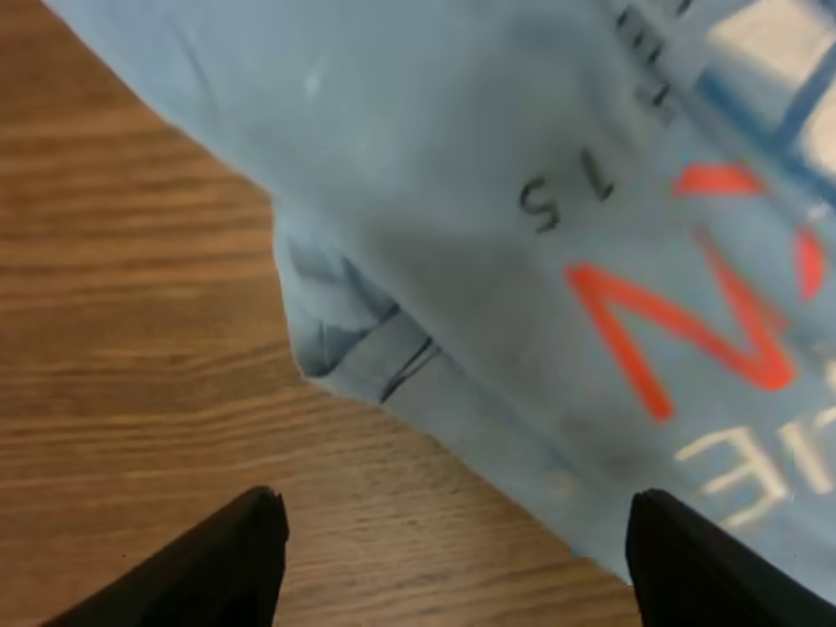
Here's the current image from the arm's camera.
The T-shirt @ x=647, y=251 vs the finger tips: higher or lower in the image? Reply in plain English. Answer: In the image, the T-shirt @ x=647, y=251 appears higher than the finger tips.
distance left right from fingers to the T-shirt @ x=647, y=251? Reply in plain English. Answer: Should be 5.6 cm right.
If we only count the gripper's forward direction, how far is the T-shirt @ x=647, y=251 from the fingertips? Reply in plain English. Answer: I'd say 8.7 cm.
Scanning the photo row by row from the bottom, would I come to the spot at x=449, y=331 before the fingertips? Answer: No.
